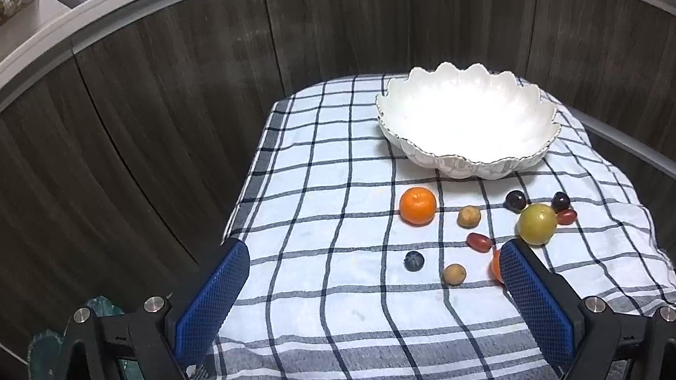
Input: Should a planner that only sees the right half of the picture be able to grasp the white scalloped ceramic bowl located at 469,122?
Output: Yes
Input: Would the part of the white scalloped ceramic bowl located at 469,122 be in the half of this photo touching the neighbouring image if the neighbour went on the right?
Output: Yes
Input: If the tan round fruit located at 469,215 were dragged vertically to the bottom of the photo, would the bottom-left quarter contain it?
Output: No
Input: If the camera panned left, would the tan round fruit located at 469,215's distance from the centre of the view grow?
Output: Yes
